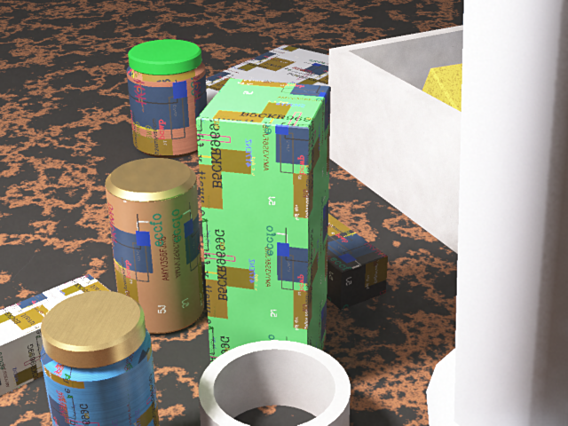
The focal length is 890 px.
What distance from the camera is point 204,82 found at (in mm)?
946

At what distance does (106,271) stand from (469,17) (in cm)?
50.3

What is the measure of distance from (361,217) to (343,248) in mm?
125

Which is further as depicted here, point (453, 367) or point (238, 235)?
point (238, 235)

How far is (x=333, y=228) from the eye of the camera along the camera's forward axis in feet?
2.453

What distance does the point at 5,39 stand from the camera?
132.4 cm

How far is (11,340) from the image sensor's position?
1.994 feet

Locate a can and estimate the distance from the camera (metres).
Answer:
(157, 240), 0.636 metres

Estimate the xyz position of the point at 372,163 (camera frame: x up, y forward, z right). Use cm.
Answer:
(4.9, 87.7, 8.7)

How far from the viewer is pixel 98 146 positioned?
98.4cm

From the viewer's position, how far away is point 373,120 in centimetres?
85.6

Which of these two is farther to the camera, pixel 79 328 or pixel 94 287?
pixel 94 287

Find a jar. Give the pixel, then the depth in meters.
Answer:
(166, 97), 0.918 meters

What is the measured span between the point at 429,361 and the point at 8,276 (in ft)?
1.179

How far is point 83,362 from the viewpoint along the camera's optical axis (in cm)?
47.3

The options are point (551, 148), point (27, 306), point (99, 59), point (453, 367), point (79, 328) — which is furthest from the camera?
point (99, 59)

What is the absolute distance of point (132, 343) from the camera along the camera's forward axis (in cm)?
48.3

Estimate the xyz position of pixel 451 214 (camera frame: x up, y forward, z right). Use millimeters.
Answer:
(-1, 776, 146)

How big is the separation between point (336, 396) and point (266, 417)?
0.074 m
